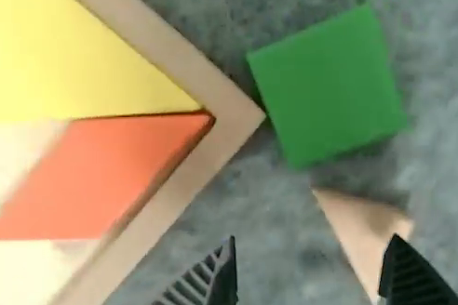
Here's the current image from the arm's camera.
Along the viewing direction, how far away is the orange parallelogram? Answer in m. 0.118 meters
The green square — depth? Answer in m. 0.113 meters
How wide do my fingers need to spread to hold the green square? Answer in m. 0.035 meters
